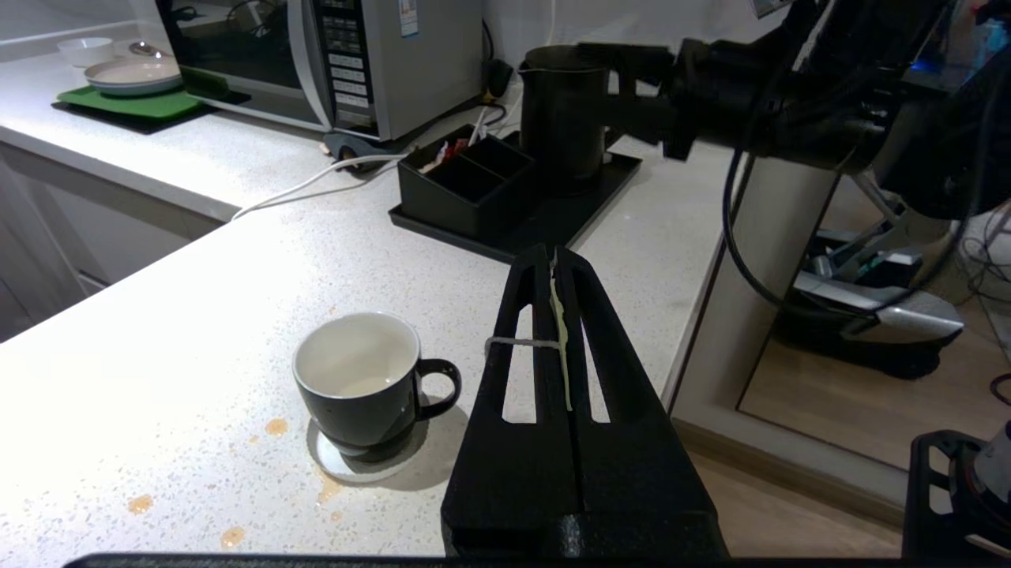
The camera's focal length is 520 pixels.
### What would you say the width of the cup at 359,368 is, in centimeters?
9.6

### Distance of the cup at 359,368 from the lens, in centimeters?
40.4

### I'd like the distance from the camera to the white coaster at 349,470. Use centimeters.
40.8

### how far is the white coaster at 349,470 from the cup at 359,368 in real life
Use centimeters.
8.3

